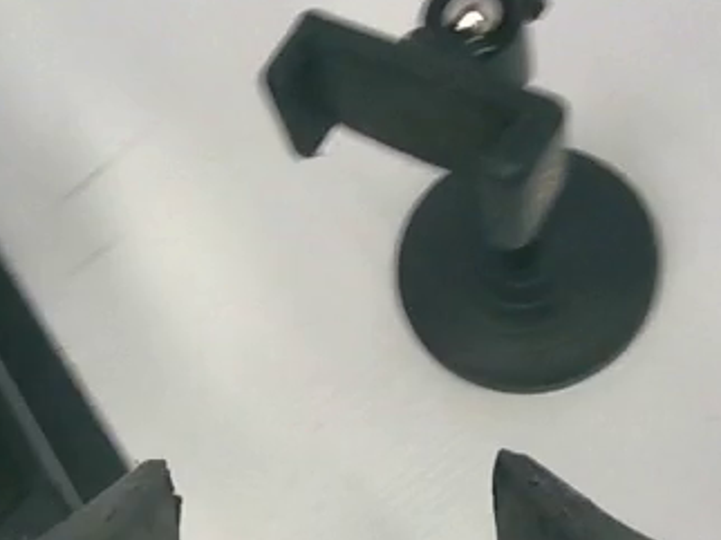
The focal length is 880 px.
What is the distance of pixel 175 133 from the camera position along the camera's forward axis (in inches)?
18.04

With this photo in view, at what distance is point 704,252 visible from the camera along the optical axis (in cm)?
36.9

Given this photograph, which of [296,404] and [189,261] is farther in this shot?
[189,261]

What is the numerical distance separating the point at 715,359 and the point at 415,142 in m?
0.19

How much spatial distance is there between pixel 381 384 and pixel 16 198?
23.0cm

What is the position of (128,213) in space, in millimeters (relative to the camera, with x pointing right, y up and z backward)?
(-118, 28, -447)

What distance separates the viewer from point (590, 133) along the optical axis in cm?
40.3

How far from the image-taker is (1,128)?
0.49m

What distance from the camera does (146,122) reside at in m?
0.47

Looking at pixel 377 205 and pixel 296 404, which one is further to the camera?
pixel 377 205

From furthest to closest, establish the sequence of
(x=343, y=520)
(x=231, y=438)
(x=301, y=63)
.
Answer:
1. (x=231, y=438)
2. (x=343, y=520)
3. (x=301, y=63)

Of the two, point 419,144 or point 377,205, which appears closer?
point 419,144

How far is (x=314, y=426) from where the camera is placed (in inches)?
14.96

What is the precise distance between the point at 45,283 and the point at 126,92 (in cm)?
11.2

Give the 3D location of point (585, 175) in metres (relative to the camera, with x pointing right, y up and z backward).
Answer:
(0.097, 0.040, -0.388)

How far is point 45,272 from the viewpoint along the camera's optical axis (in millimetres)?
446

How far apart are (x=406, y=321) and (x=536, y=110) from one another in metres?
0.20

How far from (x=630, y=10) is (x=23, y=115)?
320 mm

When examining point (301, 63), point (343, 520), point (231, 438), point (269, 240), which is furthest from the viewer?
point (269, 240)

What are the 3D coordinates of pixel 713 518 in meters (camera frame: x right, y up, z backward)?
(0.136, -0.095, -0.328)

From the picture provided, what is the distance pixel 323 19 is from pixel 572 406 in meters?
0.20

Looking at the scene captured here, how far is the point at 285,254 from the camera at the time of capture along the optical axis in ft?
1.36

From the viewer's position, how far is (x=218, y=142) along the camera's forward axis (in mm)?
450
